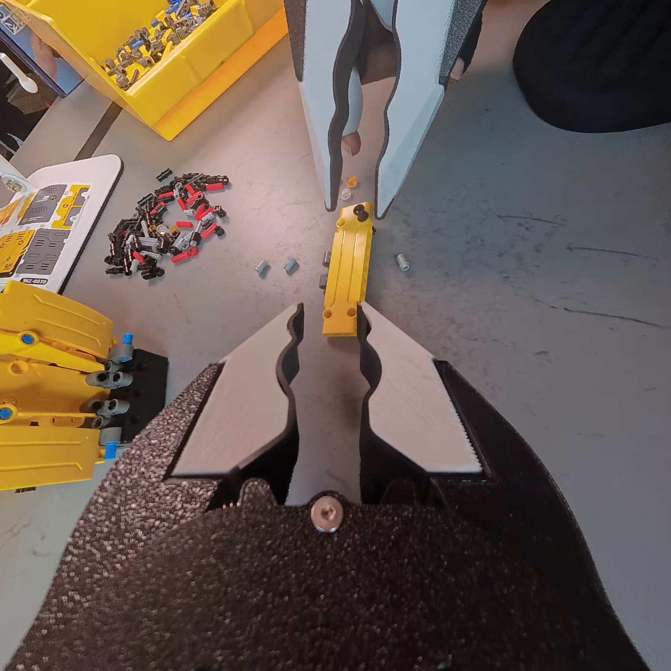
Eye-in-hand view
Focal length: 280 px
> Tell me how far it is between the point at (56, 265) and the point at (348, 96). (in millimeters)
Around 301 mm, point to point.
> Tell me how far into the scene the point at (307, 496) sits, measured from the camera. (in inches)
It's 5.7 in away.
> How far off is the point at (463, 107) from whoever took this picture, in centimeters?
Looks like 20.8 cm.
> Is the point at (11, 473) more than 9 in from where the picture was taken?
No
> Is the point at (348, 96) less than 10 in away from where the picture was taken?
Yes
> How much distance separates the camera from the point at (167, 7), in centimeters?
Estimated at 41.0 cm.
